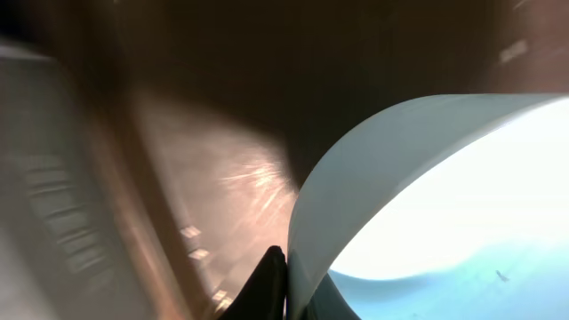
Guess how far point (240, 117) is from the lens.
(A) 24 cm (B) 6 cm (C) 12 cm
C
Estimate depth: point (348, 289).
(A) 8 cm (B) 20 cm (C) 12 cm (D) 5 cm
C
Determine whether point (511, 163) or point (184, 190) is closer to the camera.
(A) point (511, 163) (B) point (184, 190)
A
Would you say point (268, 124) sits under 20 cm away from the camera?
(A) No (B) Yes
B
